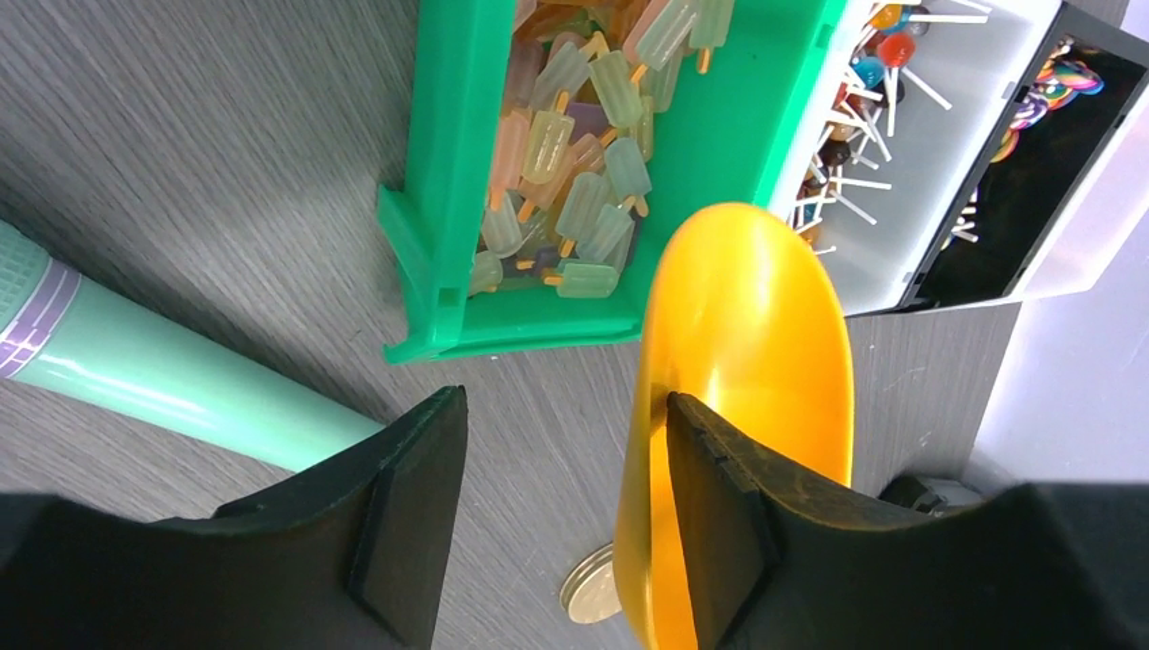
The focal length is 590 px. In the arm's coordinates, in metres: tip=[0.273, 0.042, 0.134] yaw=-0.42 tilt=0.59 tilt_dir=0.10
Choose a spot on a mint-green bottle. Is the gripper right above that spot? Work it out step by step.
Mint-green bottle: at (90, 348)
Where the gripper would land: (417, 228)
Offset right in the picture ~ -0.110 m
Offset up in the picture ~ -0.001 m
Picture right, in the arm's axes = (cos(yaw), sin(yaw)) = (cos(-0.42), sin(-0.42)) = (0.913, -0.408)
Picture up, in the arm's axes = (-sin(yaw), cos(yaw)) = (0.408, 0.913)
Move = offset right * picture right + offset up * picture up = -0.110 * (0.913, -0.408) + (-0.001) * (0.408, 0.913) = (-0.101, 0.044) m
Goal = tip + move = (0.273, 0.042) + (-0.101, 0.044) = (0.172, 0.086) m
Length of the move = sqrt((-0.101)**2 + 0.044**2) = 0.110 m
Lined up (within 0.02 m)? 0.110 >= 0.02, so no
